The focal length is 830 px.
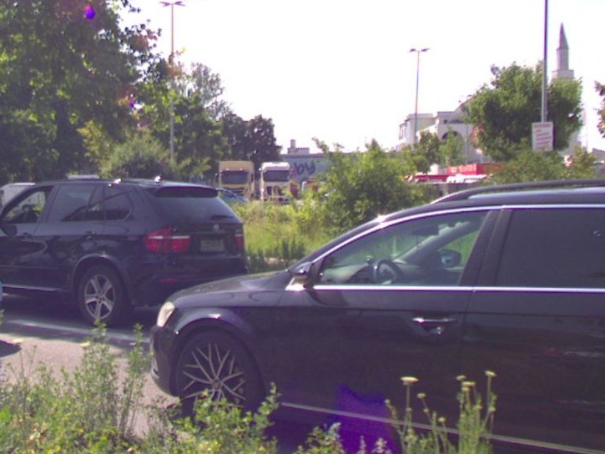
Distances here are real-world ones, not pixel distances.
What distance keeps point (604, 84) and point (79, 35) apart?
15.0 metres

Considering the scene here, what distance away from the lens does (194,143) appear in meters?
54.1

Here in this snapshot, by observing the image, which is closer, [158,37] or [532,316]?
[532,316]

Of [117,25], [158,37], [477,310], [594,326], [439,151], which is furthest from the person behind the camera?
[439,151]

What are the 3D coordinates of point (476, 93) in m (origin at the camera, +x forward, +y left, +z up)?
(41.63, -8.19, 6.24)

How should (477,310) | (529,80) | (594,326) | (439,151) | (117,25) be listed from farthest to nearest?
(439,151) > (529,80) > (117,25) > (477,310) > (594,326)

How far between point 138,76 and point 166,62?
37.4 inches

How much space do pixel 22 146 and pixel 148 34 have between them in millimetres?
55118

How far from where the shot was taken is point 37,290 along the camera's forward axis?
9918mm

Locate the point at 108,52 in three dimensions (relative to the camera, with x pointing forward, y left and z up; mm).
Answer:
(18295, 4382, 3834)

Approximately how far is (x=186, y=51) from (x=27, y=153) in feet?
182

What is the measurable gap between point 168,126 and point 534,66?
82.2ft

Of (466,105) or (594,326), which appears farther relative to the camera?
(466,105)

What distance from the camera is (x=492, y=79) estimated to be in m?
39.8

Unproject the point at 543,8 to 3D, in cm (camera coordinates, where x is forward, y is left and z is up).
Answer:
(3707, -1004, 904)

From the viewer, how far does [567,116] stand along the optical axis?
133ft

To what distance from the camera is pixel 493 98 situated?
40827 millimetres

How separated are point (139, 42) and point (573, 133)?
28.1m

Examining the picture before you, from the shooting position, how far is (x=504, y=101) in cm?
4002

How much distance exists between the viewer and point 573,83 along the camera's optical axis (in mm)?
41036

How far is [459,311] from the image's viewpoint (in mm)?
4192

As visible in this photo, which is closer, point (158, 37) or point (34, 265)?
point (34, 265)

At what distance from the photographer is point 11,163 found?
65965 mm
